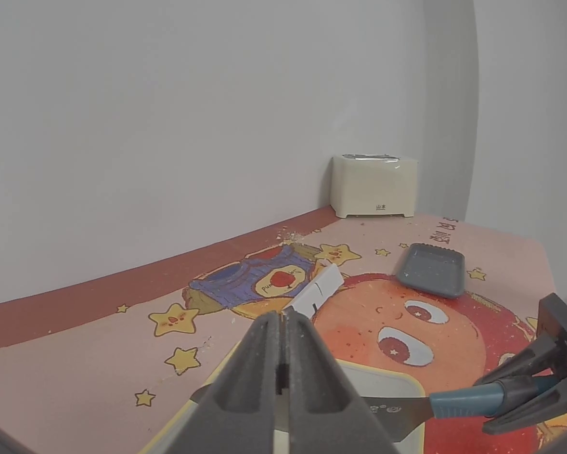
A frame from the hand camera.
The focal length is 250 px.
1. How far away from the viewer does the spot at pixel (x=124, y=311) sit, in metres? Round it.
0.30 metres
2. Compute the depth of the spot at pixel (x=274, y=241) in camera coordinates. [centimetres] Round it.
53 centimetres
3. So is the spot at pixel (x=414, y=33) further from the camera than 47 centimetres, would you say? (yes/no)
yes
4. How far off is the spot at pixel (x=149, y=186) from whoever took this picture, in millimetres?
386 millimetres
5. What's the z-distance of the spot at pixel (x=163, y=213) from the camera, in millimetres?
418 millimetres
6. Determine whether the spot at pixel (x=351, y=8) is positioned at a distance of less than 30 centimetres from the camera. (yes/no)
no
